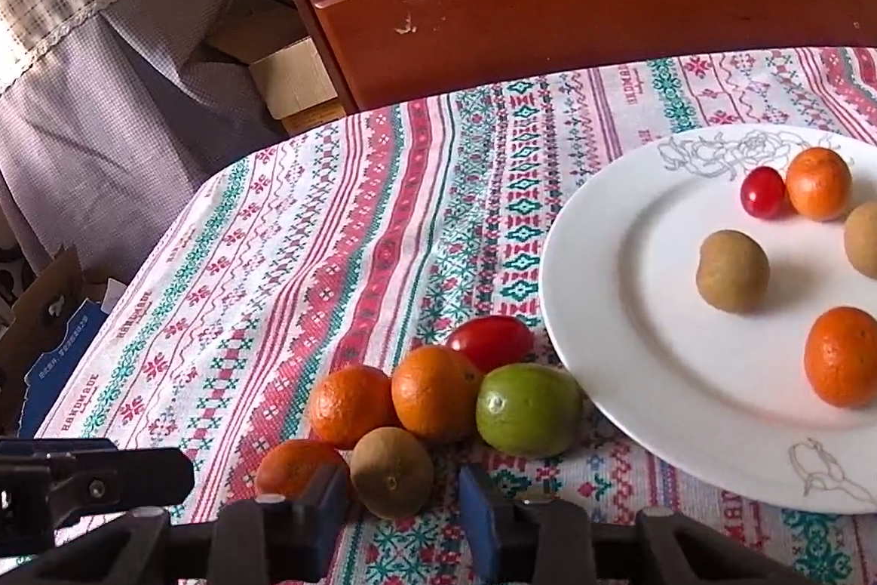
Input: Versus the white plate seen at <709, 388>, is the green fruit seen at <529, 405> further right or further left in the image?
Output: left
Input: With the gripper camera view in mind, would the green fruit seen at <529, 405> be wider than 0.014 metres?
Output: yes
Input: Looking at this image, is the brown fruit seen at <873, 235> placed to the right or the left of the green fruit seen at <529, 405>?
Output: right
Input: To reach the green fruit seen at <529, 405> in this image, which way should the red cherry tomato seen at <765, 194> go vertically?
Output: down
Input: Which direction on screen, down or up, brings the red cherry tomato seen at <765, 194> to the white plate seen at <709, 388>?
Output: down
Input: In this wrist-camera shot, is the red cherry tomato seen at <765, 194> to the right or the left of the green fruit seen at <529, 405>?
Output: right
